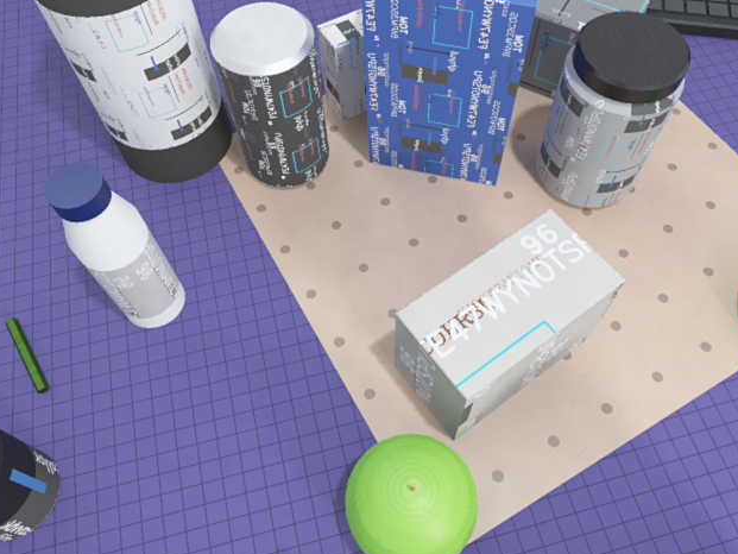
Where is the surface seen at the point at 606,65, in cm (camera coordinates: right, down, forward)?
(14.3, -12.7, 38.8)

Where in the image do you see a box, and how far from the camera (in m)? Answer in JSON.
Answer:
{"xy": [502, 321], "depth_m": 0.354}

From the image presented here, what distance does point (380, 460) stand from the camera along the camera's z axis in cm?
34.2

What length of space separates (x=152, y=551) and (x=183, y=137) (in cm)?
27.4

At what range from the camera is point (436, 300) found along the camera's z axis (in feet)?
1.188

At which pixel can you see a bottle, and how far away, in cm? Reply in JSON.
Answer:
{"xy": [114, 245], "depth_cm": 36.8}

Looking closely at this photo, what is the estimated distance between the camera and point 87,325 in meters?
0.454

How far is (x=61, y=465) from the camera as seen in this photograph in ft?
1.339

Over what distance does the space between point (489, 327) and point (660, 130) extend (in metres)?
0.189

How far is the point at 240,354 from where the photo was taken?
440 millimetres

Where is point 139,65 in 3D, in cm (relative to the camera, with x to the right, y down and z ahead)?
(-14.3, -13.1, 41.0)

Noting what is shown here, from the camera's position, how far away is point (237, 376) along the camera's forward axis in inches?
17.02

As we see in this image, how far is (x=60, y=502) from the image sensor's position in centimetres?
39.8

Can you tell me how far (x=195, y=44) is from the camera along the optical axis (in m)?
0.435

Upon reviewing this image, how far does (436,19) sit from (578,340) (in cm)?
21.7
